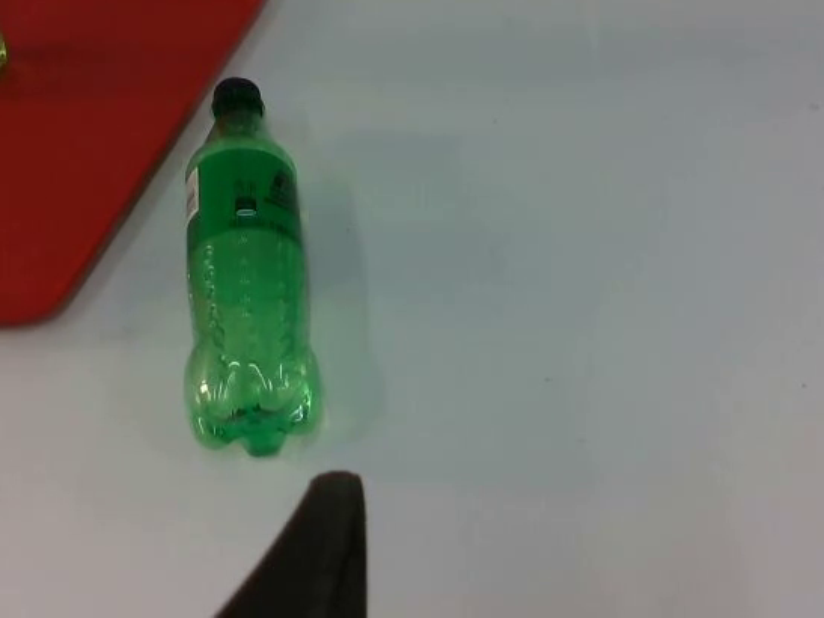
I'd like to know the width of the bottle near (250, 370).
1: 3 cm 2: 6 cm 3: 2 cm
2
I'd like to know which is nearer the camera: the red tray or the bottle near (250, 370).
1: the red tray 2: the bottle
2
